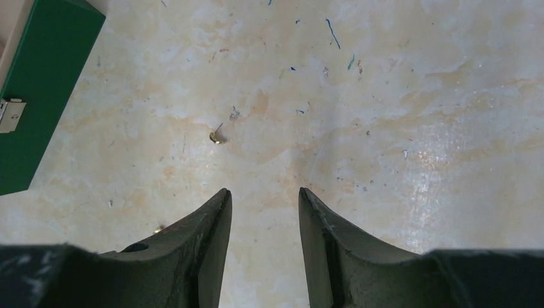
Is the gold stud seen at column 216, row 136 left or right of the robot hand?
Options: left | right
left
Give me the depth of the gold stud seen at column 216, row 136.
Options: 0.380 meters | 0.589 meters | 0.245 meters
0.245 meters
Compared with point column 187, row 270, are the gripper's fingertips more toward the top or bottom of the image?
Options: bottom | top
top
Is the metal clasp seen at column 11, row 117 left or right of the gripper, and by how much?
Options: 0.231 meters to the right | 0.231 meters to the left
0.231 meters to the left
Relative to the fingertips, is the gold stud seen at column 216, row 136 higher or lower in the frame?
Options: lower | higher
higher
